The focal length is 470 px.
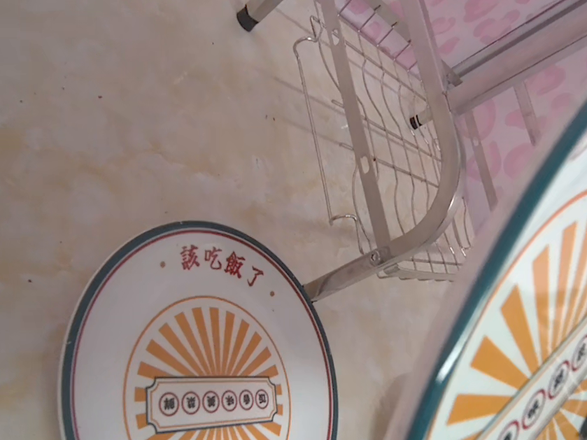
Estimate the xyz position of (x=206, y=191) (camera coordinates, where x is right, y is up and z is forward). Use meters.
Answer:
(-0.055, 0.016, 0.331)

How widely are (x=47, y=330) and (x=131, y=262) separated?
0.047 m

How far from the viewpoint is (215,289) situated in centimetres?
30.1

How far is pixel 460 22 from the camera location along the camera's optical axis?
0.694 metres

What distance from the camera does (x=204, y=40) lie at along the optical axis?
1.264 ft

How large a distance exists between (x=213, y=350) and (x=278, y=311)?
5.9 centimetres

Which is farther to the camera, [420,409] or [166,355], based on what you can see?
[166,355]

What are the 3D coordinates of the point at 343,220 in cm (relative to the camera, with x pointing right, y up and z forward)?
(4.8, -0.2, 43.9)

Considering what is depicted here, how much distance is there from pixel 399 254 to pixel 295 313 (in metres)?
0.088

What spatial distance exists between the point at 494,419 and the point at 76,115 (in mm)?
257

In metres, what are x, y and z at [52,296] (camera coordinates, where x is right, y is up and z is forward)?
(-0.110, -0.035, 0.236)

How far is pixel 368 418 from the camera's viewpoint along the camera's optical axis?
370 millimetres

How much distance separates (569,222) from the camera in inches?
4.19

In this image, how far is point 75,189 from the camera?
0.265m

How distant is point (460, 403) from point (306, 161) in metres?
0.340

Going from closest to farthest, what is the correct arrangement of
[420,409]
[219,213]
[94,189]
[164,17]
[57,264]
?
[420,409], [57,264], [94,189], [219,213], [164,17]

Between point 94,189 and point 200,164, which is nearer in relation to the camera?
point 94,189

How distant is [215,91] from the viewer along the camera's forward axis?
0.374 meters

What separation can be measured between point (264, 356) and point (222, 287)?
0.168 feet

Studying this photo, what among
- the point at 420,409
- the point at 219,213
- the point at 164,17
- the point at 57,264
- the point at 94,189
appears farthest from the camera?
the point at 164,17

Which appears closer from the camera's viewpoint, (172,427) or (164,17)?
(172,427)

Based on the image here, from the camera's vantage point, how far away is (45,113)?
270 mm

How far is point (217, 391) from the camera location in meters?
0.275
